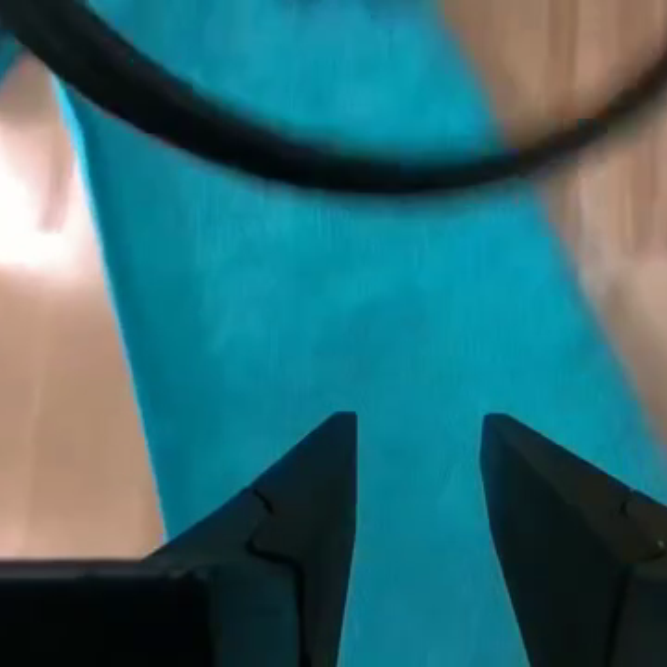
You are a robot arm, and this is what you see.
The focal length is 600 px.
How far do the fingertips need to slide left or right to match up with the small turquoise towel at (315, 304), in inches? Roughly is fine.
Left by 1 inch
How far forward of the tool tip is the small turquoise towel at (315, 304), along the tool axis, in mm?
85 millimetres
